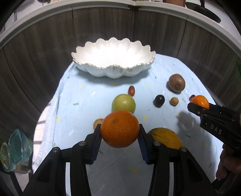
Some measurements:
dist the big orange at 119,128 to the green apple at 123,103? Tell me briefly.
It comes to 8.2 cm.
What is the distance between the scalloped white bowl at 113,71 and point 132,161, measured point to point? Tell me briefly.
About 18.8 cm.
What's the depth of the light blue tablecloth at 84,105 in this frame? Tell me briefly.
I'd say 20.3 cm.
depth of the green apple at 123,103
Tell me briefly.
Somewhere near 16.6 cm.
